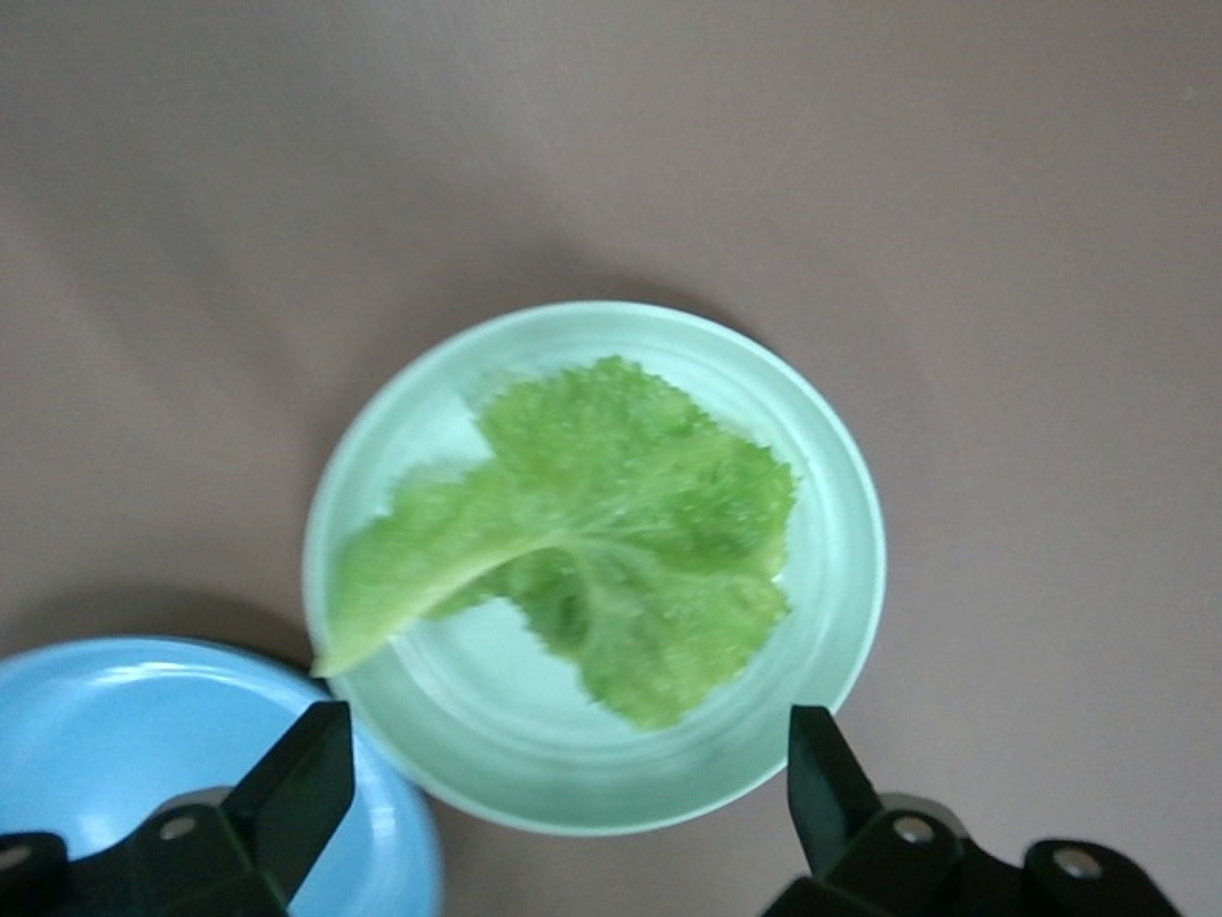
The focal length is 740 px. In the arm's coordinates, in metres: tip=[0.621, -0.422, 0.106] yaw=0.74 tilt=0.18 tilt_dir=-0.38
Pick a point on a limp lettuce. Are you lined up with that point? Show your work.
Limp lettuce: at (621, 516)
Spot straight below the gripper: (565, 574)
Error right in the picture ~ 0.020 m
Error up in the picture ~ 0.021 m
Picture right, in the arm's axes = (cos(yaw), sin(yaw)) = (cos(0.74), sin(0.74)) = (0.738, 0.674)
Picture up, in the arm's axes = (-sin(yaw), cos(yaw)) = (-0.674, 0.738)
Move = error right * picture right + error up * picture up = 0.020 * (0.738, 0.674) + 0.021 * (-0.674, 0.738) = (0.001, 0.029) m
Target = tip + move = (0.621, -0.422) + (0.001, 0.029) = (0.622, -0.393) m
Distance to move = sqrt(0.001**2 + 0.029**2) = 0.029 m
Lined up (within 0.02 m)? 0.029 >= 0.02, so no
